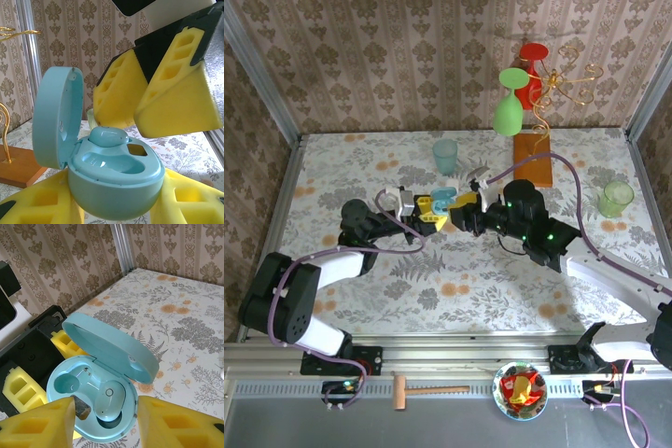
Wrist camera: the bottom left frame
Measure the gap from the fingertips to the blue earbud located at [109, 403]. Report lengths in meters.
0.006 meters.

